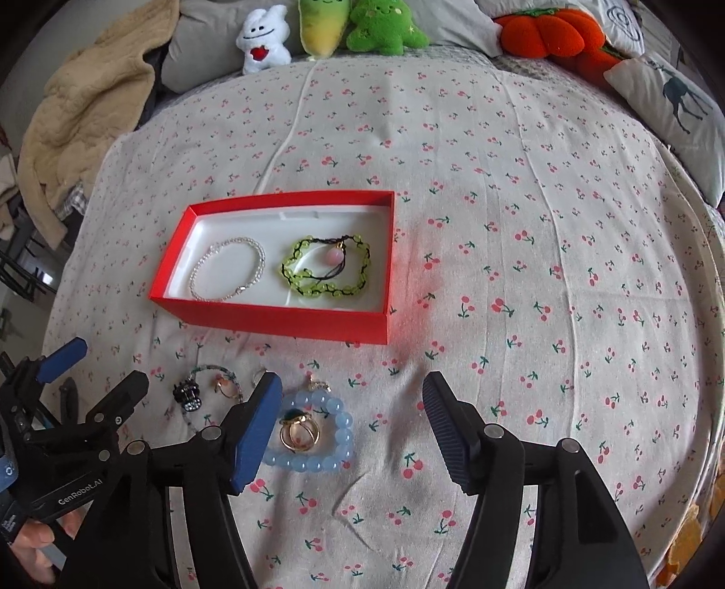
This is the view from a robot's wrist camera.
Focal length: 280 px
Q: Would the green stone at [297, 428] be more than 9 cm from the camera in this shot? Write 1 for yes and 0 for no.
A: 1
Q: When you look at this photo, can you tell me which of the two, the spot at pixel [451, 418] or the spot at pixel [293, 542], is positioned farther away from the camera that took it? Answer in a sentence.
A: Measured from the camera, the farther of the spot at pixel [451, 418] and the spot at pixel [293, 542] is the spot at pixel [293, 542].
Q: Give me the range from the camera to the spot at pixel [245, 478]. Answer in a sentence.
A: The distance from the camera to the spot at pixel [245, 478] is 6.6 cm.
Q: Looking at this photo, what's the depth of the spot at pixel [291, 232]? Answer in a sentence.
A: The spot at pixel [291, 232] lies at roughly 20.3 cm from the camera.
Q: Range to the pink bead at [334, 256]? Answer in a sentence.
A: The range from the camera to the pink bead at [334, 256] is 18.5 cm.
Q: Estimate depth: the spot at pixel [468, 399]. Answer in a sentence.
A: Seen from the camera, the spot at pixel [468, 399] lies at a depth of 16.6 cm.
